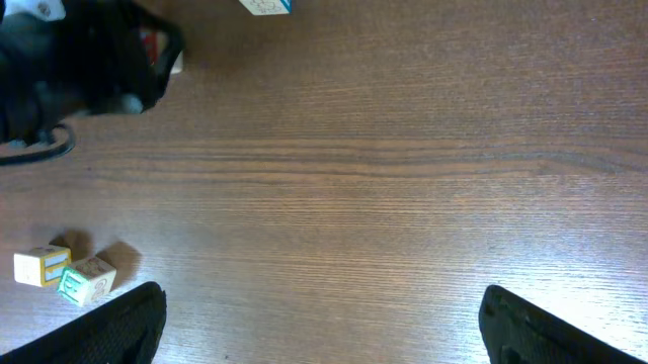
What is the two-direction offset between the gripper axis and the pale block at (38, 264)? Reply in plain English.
Move the gripper 26.1cm left and 12.4cm down.
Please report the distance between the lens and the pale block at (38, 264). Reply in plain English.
Approximately 30.0cm.
